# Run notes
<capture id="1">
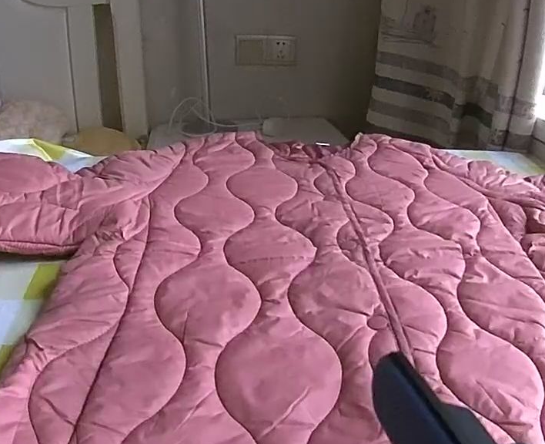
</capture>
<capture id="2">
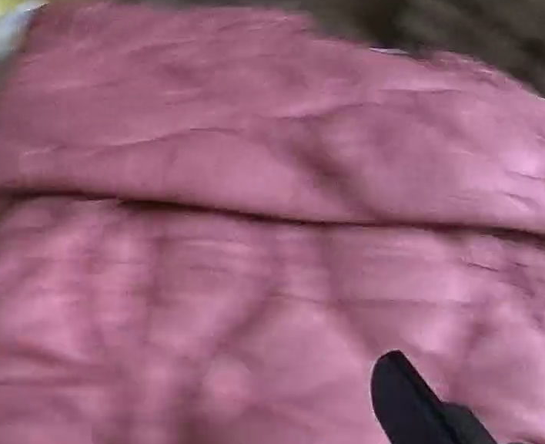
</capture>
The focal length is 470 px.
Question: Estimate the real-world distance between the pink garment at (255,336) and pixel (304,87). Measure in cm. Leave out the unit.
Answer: 14.6

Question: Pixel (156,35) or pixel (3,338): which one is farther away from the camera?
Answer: pixel (156,35)

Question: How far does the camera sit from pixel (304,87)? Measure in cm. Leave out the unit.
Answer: 25.8

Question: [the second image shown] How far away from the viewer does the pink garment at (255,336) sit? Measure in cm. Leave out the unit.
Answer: 17.5

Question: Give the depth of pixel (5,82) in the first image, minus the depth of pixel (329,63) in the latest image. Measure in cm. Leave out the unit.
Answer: 86.2

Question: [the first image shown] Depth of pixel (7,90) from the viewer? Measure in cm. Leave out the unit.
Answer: 115.6

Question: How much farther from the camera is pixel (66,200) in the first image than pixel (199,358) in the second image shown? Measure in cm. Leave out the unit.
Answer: 28.4

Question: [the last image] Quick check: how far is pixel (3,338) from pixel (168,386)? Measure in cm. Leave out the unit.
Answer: 6.1

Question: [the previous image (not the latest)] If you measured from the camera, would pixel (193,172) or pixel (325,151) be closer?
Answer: pixel (193,172)

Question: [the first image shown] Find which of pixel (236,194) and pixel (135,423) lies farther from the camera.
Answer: pixel (236,194)

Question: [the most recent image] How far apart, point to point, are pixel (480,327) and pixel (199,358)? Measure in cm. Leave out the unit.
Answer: 12.7

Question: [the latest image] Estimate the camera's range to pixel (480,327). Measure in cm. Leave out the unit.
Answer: 19.9

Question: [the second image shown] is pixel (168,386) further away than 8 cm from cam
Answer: Yep.

